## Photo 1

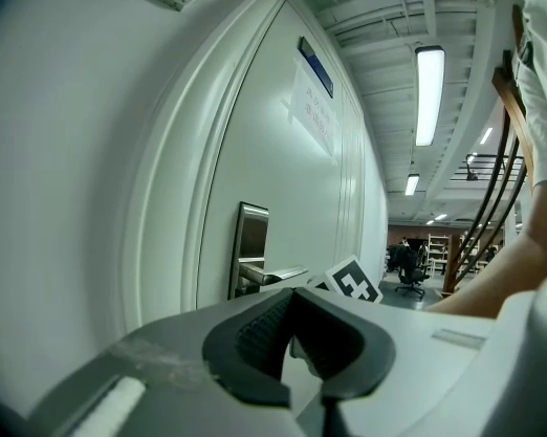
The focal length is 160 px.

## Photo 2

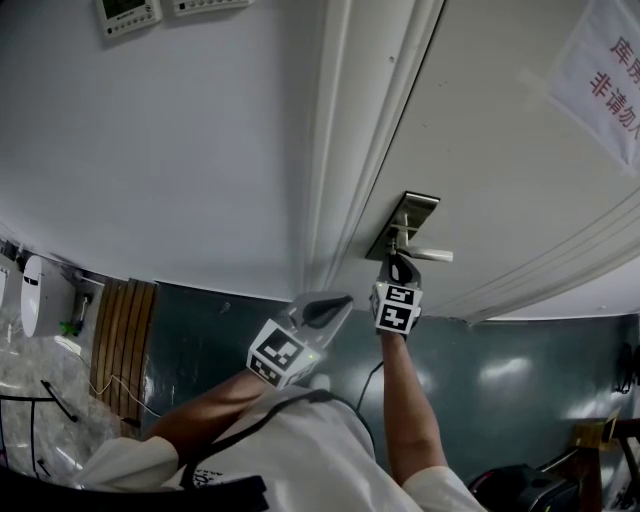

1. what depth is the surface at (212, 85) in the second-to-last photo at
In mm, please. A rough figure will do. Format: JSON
{"result_mm": 196}
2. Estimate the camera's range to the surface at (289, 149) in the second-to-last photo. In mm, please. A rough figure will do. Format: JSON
{"result_mm": 383}
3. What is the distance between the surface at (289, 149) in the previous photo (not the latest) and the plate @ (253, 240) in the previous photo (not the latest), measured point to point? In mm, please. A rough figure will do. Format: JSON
{"result_mm": 250}
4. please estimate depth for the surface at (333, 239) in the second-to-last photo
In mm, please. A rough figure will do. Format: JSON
{"result_mm": 631}
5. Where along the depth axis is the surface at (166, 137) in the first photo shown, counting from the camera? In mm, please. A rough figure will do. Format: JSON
{"result_mm": 161}
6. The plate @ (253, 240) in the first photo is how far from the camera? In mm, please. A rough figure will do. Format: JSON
{"result_mm": 296}
